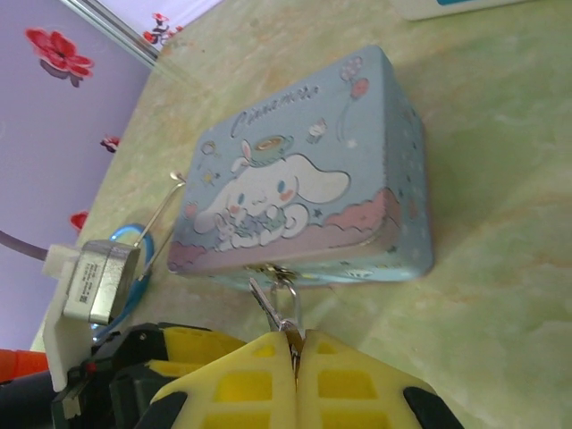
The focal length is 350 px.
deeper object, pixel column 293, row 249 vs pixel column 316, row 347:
pixel column 293, row 249
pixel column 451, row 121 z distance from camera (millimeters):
241
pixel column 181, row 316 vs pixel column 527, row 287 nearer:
pixel column 527, row 287
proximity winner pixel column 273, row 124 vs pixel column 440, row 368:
pixel column 440, row 368
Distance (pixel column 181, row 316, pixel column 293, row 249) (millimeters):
209
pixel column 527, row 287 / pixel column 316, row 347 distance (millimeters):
150
